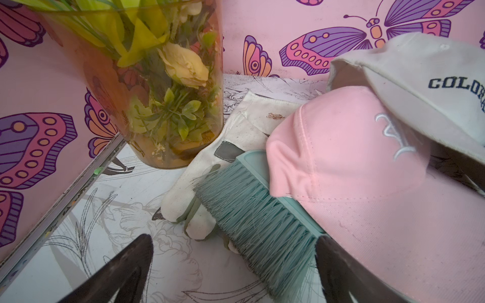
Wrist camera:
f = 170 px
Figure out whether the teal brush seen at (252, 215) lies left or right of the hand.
The teal brush seen at (252, 215)? right.
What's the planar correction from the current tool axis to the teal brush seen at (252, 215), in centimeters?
In gripper coordinates, pointing the fingers straight at the teal brush seen at (252, 215) calls for a shift of 1.7 cm right and 4.0 cm down.
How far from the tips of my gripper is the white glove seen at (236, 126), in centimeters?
Around 18.9 cm to the white glove seen at (236, 126).
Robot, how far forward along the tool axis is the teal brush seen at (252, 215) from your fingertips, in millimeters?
Something like 57 mm.
